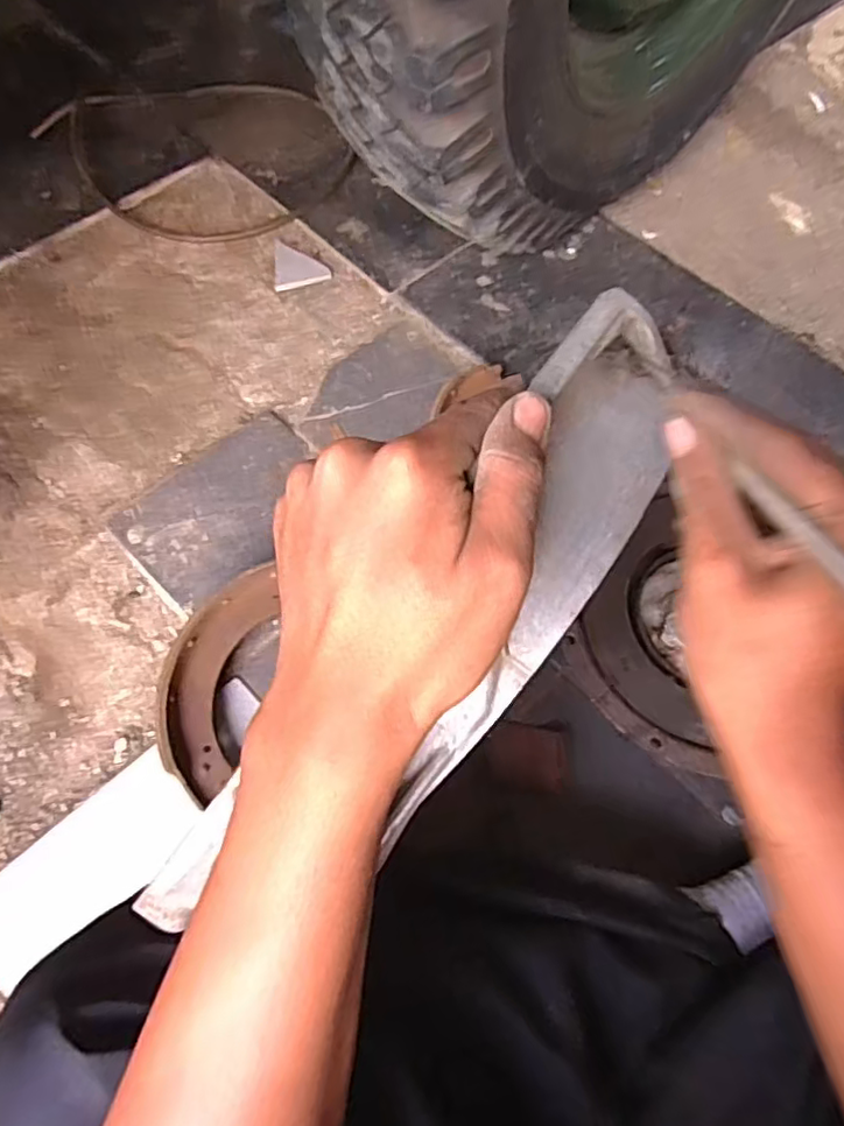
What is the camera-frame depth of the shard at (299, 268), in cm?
83.3
